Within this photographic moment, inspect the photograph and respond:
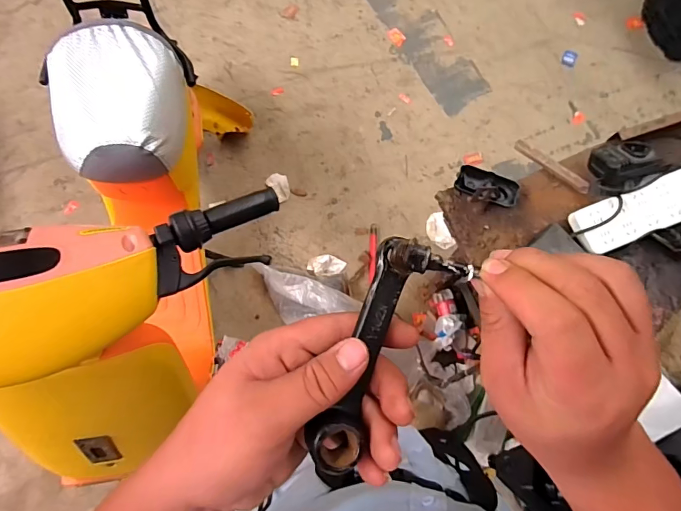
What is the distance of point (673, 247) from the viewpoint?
75.3 centimetres

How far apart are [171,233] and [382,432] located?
0.403m

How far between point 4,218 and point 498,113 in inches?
75.33

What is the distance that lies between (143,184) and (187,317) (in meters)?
0.398

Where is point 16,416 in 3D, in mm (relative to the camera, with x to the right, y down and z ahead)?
(-465, 230, 606)

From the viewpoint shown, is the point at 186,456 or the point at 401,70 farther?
the point at 401,70

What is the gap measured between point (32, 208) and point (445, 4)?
1885 mm

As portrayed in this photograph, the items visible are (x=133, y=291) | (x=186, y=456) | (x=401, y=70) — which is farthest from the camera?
(x=401, y=70)

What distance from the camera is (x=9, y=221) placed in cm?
152.6

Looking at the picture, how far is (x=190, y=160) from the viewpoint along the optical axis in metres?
1.246

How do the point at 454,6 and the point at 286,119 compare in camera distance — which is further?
the point at 454,6

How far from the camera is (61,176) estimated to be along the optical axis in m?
1.564

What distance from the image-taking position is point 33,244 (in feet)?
1.573

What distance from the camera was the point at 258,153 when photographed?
162.6cm

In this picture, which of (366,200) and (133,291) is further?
(366,200)

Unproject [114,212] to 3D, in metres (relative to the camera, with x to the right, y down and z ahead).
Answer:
(-0.627, -0.118, 1.170)

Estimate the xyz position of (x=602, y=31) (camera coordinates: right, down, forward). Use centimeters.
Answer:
(115.4, -98.6, 185.1)

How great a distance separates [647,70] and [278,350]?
2193 mm

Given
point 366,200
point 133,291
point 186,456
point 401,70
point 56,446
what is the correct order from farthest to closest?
point 401,70 > point 366,200 > point 56,446 > point 133,291 > point 186,456

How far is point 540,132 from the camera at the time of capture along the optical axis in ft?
5.473

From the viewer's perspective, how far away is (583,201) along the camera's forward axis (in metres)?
0.791

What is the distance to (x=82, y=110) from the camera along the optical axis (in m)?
0.901

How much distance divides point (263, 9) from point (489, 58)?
1012 millimetres
